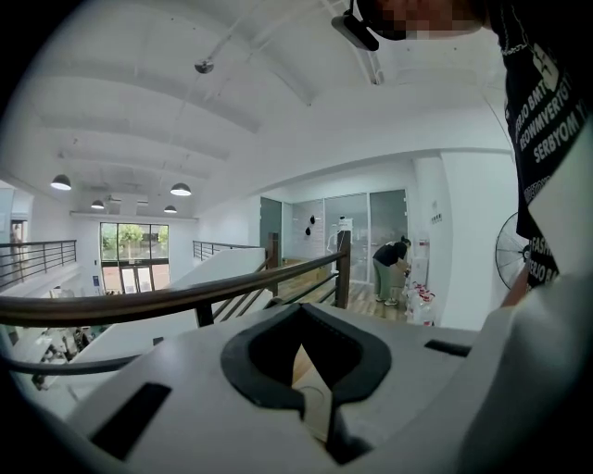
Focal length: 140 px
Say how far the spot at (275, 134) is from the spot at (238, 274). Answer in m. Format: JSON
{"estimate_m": 2.9}
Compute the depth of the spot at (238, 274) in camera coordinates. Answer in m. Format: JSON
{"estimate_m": 2.2}
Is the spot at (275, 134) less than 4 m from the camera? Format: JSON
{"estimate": true}
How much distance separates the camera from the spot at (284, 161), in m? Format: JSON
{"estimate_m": 2.4}
